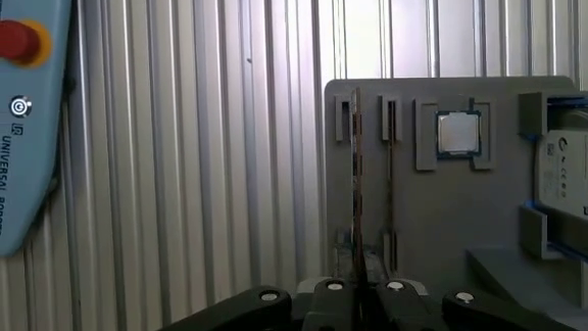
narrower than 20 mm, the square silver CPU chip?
no
